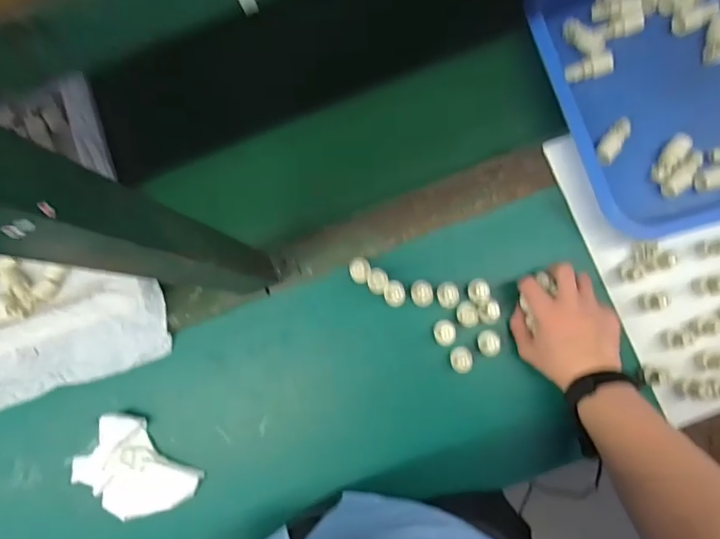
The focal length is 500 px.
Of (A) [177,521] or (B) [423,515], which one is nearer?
(B) [423,515]

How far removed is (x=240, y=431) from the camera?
0.59 meters

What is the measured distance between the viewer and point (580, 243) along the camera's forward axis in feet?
1.93

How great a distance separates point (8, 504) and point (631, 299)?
2.610 feet

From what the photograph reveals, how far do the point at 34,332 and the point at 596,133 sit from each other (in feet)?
2.37

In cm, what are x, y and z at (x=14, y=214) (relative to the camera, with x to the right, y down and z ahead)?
(-14.2, -2.3, 20.5)

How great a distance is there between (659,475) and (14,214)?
17.51 inches

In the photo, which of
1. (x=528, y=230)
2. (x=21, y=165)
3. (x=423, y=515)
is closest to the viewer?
(x=21, y=165)

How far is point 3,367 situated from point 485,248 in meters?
0.60

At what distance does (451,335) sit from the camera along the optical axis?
560 mm

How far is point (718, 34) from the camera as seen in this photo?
581 millimetres

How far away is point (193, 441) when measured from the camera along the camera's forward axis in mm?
598

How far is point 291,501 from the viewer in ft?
1.91

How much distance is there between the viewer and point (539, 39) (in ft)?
1.93

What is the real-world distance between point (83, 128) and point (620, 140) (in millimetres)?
649

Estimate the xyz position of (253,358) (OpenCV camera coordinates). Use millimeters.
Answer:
(-129, 107, 603)

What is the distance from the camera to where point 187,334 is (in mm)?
612

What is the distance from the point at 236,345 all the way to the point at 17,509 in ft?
1.13

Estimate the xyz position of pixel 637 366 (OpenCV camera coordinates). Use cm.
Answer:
(31.7, 11.1, 56.9)

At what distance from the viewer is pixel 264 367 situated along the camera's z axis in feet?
1.97

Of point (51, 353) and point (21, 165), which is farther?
point (51, 353)

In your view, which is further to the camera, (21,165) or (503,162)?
(503,162)

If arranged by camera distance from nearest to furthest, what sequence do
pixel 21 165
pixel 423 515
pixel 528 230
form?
1. pixel 21 165
2. pixel 423 515
3. pixel 528 230
